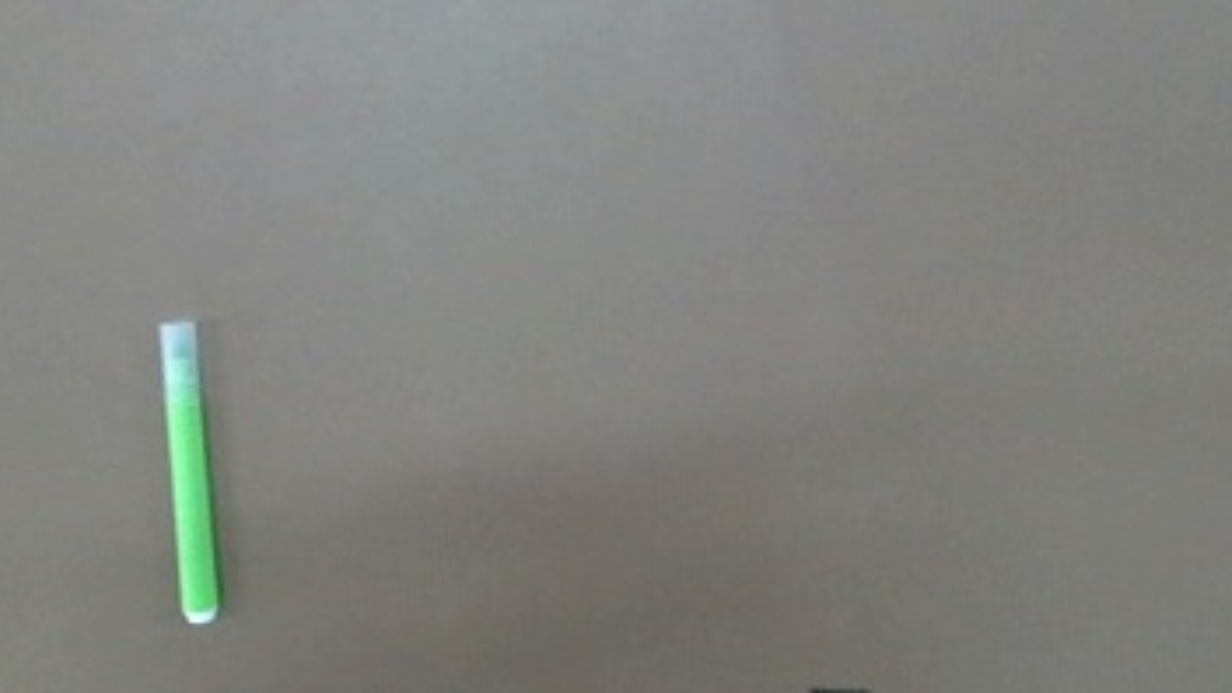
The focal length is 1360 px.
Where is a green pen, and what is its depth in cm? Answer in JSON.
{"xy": [190, 470], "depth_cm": 58.9}
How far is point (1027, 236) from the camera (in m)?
0.59
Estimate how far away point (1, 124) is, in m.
0.59
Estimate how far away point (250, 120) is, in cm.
59.0
